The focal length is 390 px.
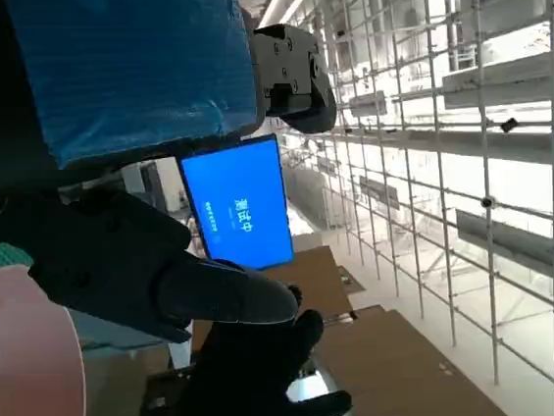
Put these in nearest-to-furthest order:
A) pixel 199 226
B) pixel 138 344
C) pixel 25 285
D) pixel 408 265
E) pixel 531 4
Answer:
pixel 25 285 → pixel 138 344 → pixel 199 226 → pixel 531 4 → pixel 408 265

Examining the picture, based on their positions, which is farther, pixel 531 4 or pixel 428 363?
pixel 428 363

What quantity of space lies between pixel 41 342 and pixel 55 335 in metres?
0.014

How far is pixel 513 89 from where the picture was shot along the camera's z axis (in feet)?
8.439

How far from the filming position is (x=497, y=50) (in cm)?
266.5

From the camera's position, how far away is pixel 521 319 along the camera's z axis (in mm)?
2973

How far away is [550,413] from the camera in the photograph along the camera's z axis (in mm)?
2685

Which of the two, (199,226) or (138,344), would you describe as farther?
(199,226)

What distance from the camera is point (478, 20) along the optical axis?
2720 mm

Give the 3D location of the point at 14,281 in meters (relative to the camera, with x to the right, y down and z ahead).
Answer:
(-0.231, 0.064, 0.328)

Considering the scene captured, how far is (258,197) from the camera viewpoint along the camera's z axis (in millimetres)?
1392

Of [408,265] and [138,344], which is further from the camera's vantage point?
[408,265]

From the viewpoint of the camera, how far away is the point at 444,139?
10.993ft

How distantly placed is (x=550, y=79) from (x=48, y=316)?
9.216 feet

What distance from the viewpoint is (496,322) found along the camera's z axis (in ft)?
10.594

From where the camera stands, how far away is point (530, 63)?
2.408 metres

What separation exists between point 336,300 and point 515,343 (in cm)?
157.5

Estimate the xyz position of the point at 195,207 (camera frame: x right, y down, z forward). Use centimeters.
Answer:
(-28.3, -0.2, 133.1)

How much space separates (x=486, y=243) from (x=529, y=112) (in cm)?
114.7

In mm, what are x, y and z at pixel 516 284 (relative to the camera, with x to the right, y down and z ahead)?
(1864, 592, 3035)

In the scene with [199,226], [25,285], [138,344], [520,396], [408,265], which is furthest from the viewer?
[408,265]

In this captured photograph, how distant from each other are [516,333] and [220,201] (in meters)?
2.859

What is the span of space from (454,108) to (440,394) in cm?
222.5
